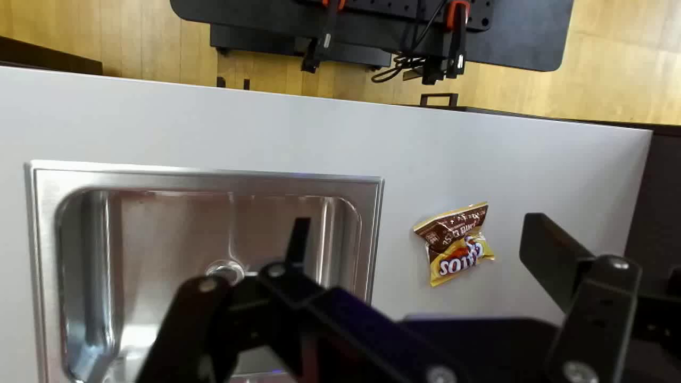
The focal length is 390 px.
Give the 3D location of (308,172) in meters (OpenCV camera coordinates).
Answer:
(-0.053, -0.022, 0.580)

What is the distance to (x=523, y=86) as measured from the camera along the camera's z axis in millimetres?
1613

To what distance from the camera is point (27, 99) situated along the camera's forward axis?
0.477m

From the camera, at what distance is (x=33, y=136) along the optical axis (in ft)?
1.598

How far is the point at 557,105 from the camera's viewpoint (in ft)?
5.483

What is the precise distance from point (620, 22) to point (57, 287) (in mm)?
2106

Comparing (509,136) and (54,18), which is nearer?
(509,136)

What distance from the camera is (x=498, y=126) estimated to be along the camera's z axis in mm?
640

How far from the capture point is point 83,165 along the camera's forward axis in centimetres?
50.7

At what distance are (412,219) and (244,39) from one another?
93.5 cm

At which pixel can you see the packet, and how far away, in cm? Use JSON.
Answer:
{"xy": [457, 244], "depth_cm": 63.3}

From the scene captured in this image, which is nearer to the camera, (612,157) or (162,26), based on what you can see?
(612,157)

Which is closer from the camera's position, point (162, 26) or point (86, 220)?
point (86, 220)

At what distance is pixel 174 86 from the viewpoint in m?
0.512

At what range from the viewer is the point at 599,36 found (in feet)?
5.406

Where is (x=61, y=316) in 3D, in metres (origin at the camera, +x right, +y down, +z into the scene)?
(-0.394, 0.180, 0.542)

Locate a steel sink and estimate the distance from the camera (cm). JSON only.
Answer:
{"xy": [213, 178], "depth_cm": 54.9}

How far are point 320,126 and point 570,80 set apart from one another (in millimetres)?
1526

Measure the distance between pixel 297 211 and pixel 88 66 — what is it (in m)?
0.935
